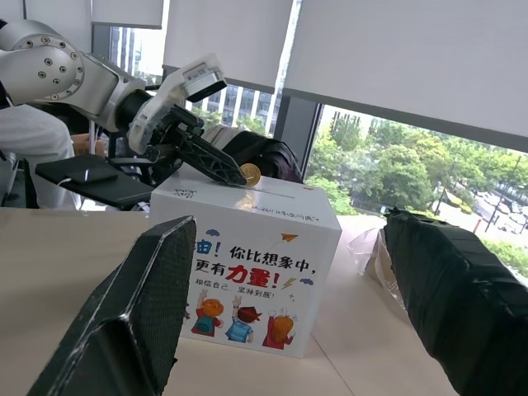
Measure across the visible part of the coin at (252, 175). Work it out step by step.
True size ≈ 2.4 cm
Edge pixels: (248, 163), (255, 184)
Size in pixels = sqrt((255 - 248)^2 + (184 - 163)^2) = 22 px
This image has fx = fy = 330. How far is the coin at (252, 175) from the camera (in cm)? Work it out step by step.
Distance from the camera = focal length * true size / size in pixels = 330 * 2.4 / 22 = 36.0 cm
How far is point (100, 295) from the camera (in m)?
0.063
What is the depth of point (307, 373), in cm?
31.4
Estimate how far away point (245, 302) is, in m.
0.308
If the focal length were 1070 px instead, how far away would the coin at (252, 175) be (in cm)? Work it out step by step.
Distance from the camera = focal length * true size / size in pixels = 1070 * 2.4 / 22 = 116.7 cm
